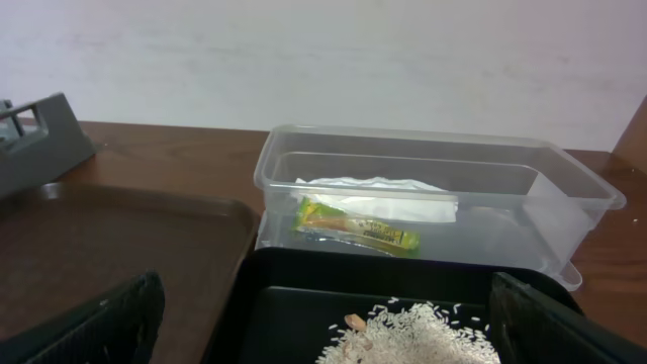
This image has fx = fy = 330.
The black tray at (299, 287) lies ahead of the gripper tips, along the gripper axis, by 16.4 cm.
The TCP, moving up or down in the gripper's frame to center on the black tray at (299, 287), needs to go 14.6 cm down.
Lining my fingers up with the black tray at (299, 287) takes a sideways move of 2.0 cm to the left.
